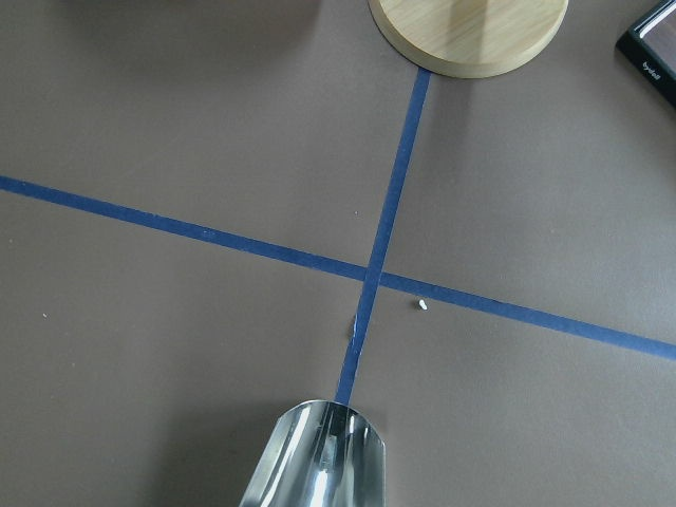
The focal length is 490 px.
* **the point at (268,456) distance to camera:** 31 cm
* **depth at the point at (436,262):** 34 cm
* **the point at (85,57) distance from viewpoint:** 36 cm
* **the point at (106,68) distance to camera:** 36 cm
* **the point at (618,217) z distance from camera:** 35 cm
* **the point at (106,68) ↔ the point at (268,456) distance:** 30 cm
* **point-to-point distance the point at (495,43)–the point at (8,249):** 38 cm
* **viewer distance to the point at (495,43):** 35 cm
